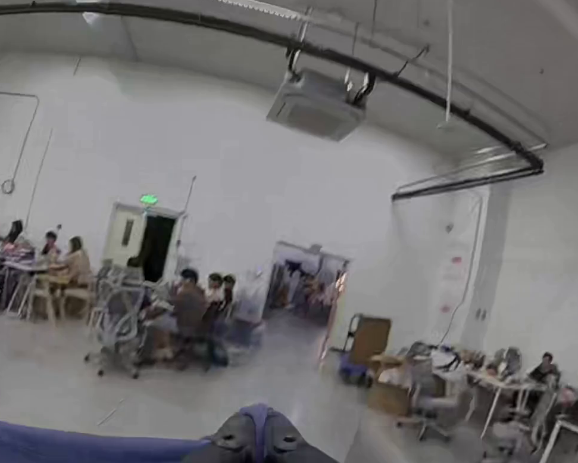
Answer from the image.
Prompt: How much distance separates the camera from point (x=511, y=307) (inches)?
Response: roughly 246.7 in

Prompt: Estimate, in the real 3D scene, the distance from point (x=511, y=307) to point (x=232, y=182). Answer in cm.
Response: roughly 660.8 cm

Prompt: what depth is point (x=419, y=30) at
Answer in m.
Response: roughly 4.172 m

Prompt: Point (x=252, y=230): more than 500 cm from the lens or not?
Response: yes

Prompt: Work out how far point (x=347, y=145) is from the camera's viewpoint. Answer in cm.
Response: roughly 765.5 cm

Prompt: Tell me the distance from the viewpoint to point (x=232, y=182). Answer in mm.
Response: roughly 7013 mm

